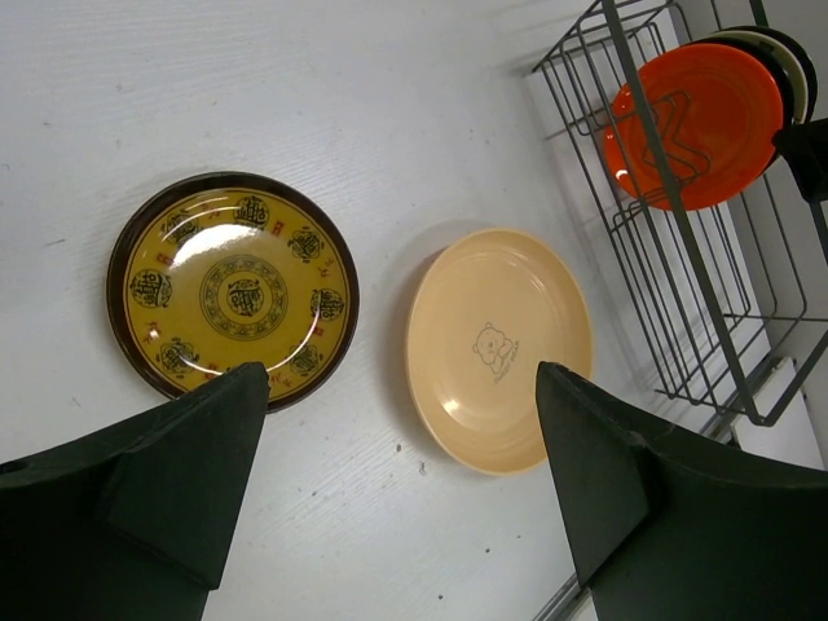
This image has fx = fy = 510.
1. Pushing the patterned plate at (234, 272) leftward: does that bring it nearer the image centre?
no
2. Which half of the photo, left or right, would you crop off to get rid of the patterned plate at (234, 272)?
left
